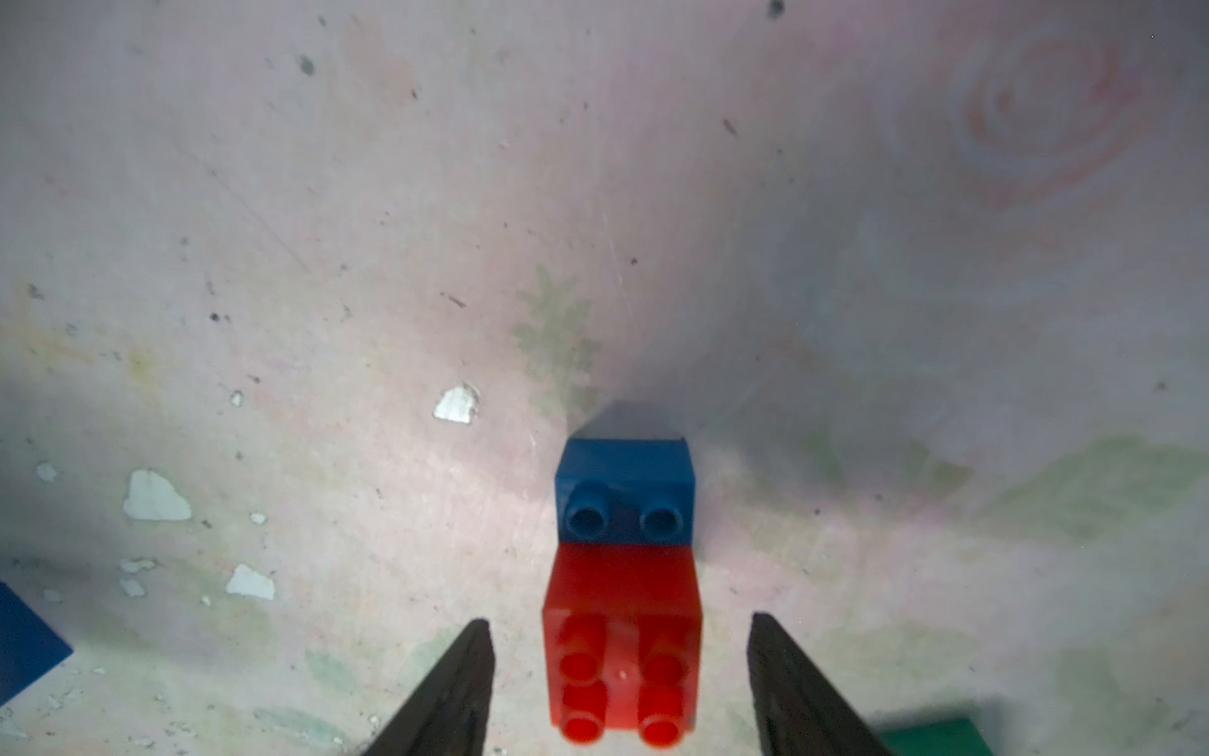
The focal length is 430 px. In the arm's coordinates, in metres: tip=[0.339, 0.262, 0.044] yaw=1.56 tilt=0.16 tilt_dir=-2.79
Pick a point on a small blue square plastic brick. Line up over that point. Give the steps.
Small blue square plastic brick: pixel (623, 484)
Going straight down, the gripper lands at: (610, 628)
Offset right in the picture ~ 0.003 m
Offset up in the picture ~ 0.029 m
Picture right, in the arm's axes = (cos(yaw), sin(yaw)) = (cos(1.56), sin(1.56)) = (0.011, 1.000)
Picture up, in the arm's axes = (-sin(yaw), cos(yaw)) = (-1.000, 0.011)
Move = offset right * picture right + offset up * picture up = 0.003 * (0.011, 1.000) + 0.029 * (-1.000, 0.011) = (-0.029, 0.003) m
Target = tip + move = (0.339, 0.262) + (-0.029, 0.003) = (0.310, 0.265) m
Length of the move = sqrt((-0.029)**2 + 0.003**2) = 0.029 m
Already lined up (within 0.02 m)? 0.029 >= 0.02, so no
